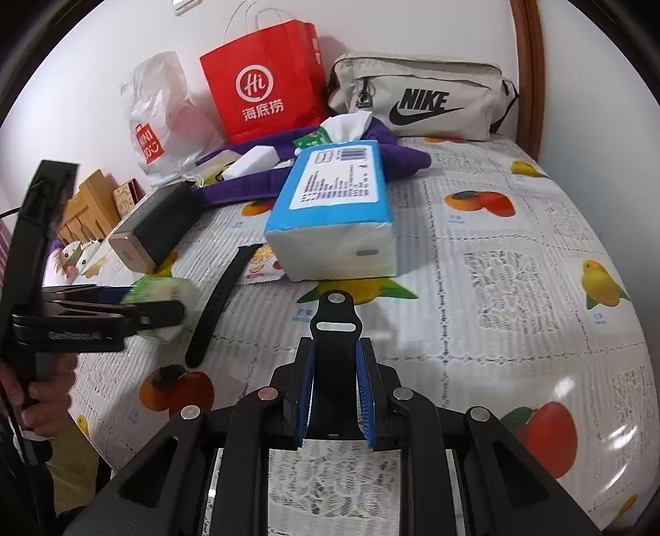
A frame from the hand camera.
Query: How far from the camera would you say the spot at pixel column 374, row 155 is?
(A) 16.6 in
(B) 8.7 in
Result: B
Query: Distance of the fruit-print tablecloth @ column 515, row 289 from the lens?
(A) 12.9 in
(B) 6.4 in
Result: B
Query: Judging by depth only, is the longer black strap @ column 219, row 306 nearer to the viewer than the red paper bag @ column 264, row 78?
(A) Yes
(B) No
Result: A
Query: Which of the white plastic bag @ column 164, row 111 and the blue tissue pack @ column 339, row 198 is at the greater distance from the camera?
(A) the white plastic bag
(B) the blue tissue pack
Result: A
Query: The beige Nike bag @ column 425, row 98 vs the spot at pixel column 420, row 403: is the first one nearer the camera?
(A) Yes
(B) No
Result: B
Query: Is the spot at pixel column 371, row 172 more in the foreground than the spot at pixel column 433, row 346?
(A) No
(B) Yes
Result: A
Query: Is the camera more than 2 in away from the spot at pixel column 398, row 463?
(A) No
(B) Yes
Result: B
